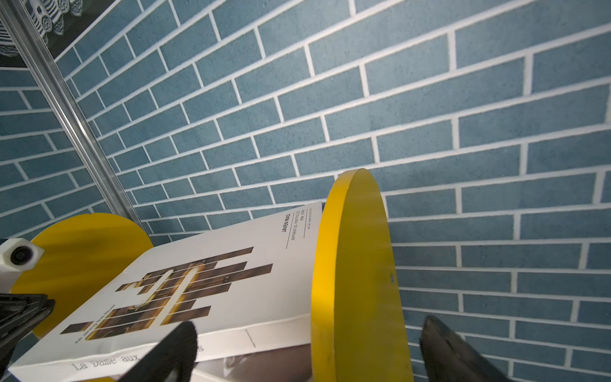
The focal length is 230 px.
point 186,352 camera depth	8.4 cm
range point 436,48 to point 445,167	13.0 cm
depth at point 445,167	29.4 cm
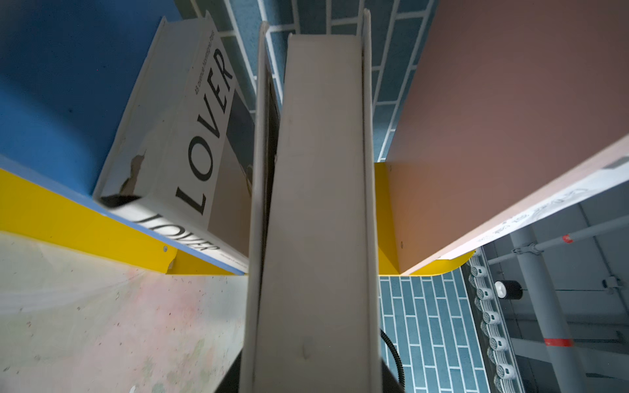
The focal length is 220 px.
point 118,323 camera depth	30.1 cm
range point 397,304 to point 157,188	93.2 cm
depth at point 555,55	10.7 cm
